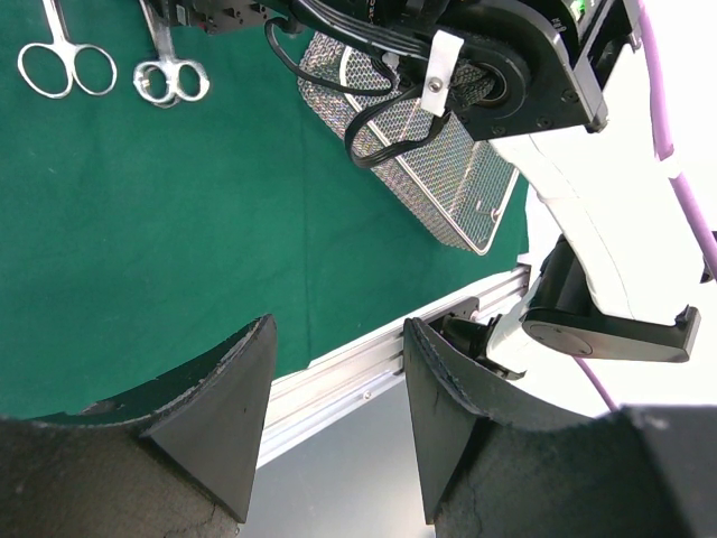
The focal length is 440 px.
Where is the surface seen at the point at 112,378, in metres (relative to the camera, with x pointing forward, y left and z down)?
(0.338, 0.188, 0.080)

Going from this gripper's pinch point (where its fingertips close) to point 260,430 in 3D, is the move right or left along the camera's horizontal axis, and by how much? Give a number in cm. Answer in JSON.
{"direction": "left", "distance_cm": 2.3}

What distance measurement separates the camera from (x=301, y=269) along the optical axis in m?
0.452

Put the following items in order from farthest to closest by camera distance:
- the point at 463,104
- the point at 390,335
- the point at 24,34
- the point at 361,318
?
the point at 390,335 > the point at 361,318 > the point at 24,34 > the point at 463,104

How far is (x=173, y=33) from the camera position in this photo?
31.7cm

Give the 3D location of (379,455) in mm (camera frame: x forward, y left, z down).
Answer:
(639, -33, 263)

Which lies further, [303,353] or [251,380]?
[303,353]

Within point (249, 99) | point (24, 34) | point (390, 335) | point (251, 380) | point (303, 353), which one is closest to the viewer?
point (251, 380)

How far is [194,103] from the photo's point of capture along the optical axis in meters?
0.339

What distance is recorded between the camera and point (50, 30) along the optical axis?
26.7 cm

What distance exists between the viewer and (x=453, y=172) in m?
0.614

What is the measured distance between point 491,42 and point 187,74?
0.833 ft

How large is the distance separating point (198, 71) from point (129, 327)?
204 mm

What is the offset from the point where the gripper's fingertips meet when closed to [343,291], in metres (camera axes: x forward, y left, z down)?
(0.356, 0.010, 0.003)

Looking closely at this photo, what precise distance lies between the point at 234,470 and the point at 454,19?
16.7cm

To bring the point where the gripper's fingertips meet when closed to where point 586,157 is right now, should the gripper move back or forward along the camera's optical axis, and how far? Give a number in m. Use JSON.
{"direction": "forward", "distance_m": 0.055}

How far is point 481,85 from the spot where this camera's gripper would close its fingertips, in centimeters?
11.0

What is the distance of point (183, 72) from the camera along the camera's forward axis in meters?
0.328

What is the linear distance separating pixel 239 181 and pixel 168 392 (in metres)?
0.323

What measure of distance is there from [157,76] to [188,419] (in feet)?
1.039

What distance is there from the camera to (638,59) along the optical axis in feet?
0.640

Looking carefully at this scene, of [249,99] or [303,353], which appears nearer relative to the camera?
[249,99]

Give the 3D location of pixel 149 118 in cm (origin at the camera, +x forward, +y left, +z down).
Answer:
(31.8, 15.1, -11.4)

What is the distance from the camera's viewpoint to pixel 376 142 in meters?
0.419

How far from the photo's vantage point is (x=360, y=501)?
2.057 ft

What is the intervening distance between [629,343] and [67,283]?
38.7 cm

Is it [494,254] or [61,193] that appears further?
[494,254]
